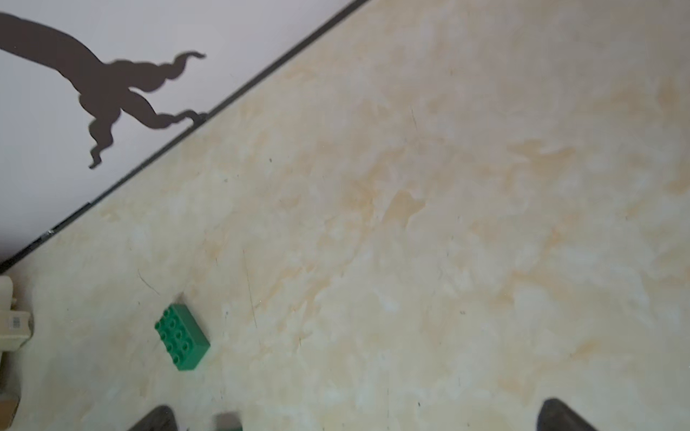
Let me know the depth of the spot at column 385, row 174. (in cm) Close to 35.9 cm.
Let me know the depth of the spot at column 530, row 77. (in cm) Close to 31.9 cm.
Let me know the depth of the spot at column 378, row 192. (in cm) Close to 35.7 cm.
Let me know the depth of the spot at column 539, row 186. (in cm) Close to 28.9 cm.
Let me know the depth of the spot at column 576, row 344. (in cm) Close to 24.9 cm.
